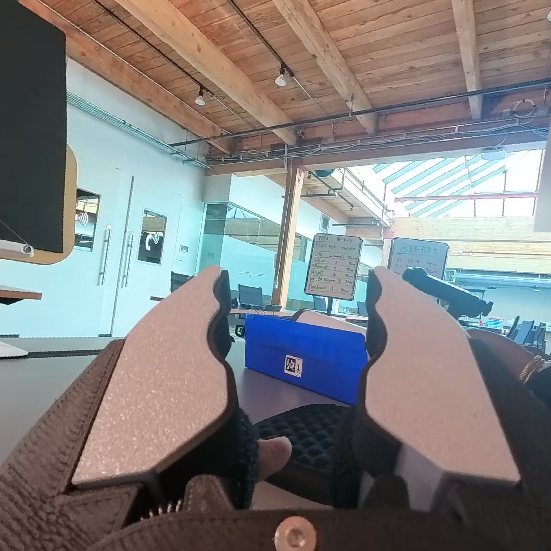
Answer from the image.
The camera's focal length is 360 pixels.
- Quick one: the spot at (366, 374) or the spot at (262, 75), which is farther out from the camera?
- the spot at (262, 75)
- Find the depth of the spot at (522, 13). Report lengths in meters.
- around 2.91 m
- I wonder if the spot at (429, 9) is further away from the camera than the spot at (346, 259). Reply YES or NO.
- YES
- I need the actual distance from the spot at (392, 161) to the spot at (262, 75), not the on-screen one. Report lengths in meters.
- around 1.93 m
